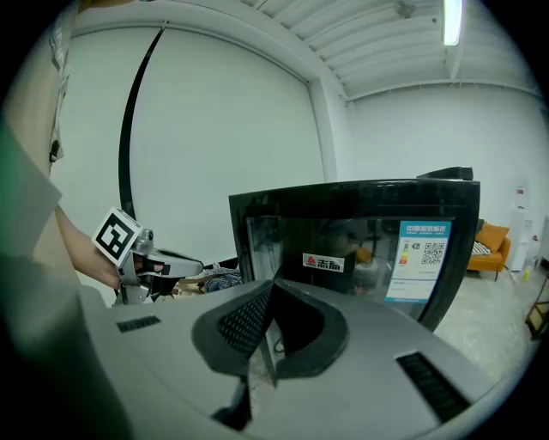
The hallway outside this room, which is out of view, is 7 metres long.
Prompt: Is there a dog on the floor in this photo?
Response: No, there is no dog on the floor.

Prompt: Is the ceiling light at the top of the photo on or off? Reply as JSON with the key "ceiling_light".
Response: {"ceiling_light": "on"}

Prompt: Compute the depth of the point at (224, 271) in camera coordinates. Reply in plain English.
Response: Roughly 0.641 meters.

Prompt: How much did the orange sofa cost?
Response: The photo can't show what the orange sofa cost.

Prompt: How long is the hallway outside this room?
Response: The hallway is 7 metres long.

